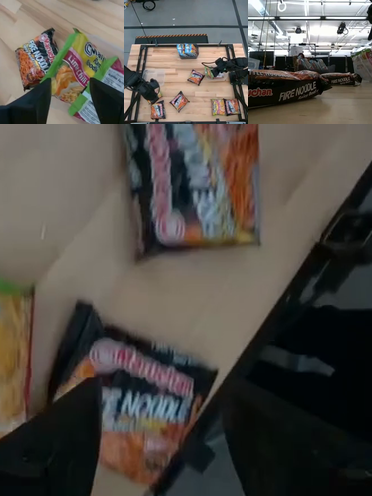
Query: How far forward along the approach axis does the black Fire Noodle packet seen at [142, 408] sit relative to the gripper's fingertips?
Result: 0.161 metres
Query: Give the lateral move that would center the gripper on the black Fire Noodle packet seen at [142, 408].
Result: Left: 0.003 metres
